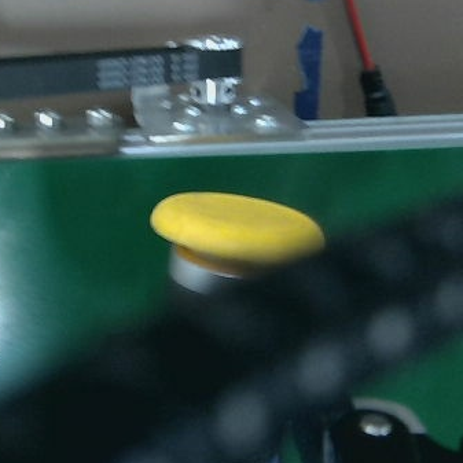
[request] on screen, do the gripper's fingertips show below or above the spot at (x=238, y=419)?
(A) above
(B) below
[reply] A
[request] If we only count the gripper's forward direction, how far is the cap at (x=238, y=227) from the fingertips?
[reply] 0.5 cm
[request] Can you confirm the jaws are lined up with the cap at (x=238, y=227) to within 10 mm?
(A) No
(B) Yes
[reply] A
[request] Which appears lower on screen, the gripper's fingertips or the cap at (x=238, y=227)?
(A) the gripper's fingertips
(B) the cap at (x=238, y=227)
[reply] A
